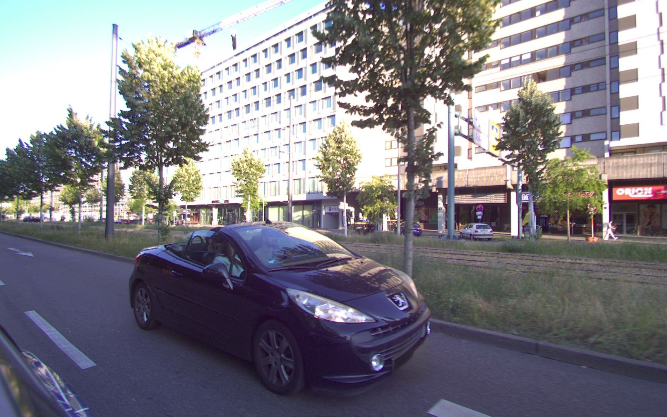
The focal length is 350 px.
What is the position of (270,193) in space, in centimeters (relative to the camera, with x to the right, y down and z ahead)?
(-977, -226, 5804)

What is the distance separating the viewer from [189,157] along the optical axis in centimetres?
1292

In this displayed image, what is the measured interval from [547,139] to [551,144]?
299 mm

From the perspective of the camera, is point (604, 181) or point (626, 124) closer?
point (604, 181)

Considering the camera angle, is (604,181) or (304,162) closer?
(604,181)

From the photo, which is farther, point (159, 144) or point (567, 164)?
point (567, 164)

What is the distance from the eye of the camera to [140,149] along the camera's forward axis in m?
11.8

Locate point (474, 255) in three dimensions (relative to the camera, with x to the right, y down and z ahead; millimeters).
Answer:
(5252, 1672, 12433)

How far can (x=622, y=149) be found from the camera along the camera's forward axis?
34.5 meters

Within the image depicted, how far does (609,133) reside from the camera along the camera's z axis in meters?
38.3

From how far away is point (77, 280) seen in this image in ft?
25.2

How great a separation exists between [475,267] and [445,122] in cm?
451

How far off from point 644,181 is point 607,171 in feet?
24.7

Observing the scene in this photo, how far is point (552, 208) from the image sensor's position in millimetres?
26176

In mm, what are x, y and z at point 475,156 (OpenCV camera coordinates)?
(20157, -6716, 47606)

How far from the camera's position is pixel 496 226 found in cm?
4035

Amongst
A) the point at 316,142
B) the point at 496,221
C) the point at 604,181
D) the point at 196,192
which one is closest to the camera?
the point at 604,181

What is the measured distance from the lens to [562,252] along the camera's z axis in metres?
13.2

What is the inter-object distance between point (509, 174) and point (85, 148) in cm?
3338

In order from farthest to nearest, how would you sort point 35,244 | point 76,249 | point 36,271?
point 35,244, point 76,249, point 36,271

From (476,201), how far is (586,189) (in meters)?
12.1

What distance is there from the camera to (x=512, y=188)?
33.1 m

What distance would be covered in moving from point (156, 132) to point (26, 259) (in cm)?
609
